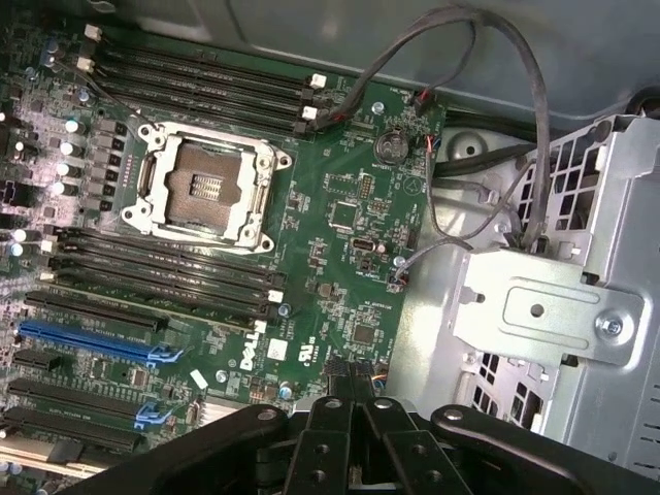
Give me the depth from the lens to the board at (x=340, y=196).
268 mm.
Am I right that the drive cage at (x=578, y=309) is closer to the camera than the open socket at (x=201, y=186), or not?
Yes.
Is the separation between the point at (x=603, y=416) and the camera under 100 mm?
No.
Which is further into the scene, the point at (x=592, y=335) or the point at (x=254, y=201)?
The point at (x=254, y=201).
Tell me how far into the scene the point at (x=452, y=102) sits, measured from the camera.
274 mm.
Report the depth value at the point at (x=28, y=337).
274 mm.
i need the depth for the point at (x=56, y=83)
267 mm.
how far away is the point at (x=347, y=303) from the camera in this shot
270 mm.
